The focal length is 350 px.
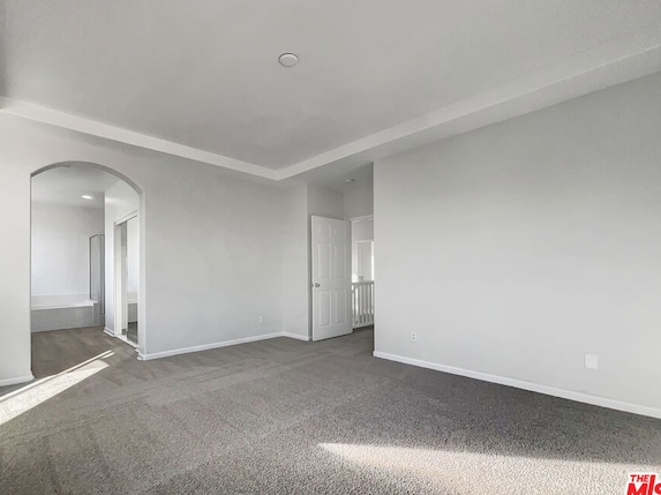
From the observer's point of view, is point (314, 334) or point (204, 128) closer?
point (204, 128)

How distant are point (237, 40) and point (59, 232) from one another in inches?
316

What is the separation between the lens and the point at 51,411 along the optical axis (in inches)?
111

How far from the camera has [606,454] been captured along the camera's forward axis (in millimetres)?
2288

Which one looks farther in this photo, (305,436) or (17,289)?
(17,289)

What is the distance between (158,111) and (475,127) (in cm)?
334

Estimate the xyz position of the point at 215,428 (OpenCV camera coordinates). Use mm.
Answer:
(-858, 1341, 2557)

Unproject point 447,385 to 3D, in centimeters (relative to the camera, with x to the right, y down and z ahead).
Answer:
(115, 137, 352)

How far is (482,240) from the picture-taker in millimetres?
3754

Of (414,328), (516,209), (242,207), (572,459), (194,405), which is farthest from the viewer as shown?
(242,207)

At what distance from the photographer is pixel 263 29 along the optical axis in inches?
92.7

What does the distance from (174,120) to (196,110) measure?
39cm

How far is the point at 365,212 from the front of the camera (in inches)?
242

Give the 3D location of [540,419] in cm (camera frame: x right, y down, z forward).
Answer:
(162, 133, 277)

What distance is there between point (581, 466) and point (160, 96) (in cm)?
425

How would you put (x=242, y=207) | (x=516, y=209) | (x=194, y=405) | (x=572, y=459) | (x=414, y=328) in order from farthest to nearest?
(x=242, y=207)
(x=414, y=328)
(x=516, y=209)
(x=194, y=405)
(x=572, y=459)

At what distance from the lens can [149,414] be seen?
279 centimetres

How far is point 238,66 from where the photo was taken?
277 cm

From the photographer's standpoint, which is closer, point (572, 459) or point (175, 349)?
point (572, 459)

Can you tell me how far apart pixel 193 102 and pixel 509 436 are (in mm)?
3866

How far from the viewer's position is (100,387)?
344cm

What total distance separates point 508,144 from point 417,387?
261cm

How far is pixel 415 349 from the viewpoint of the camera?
4258 millimetres
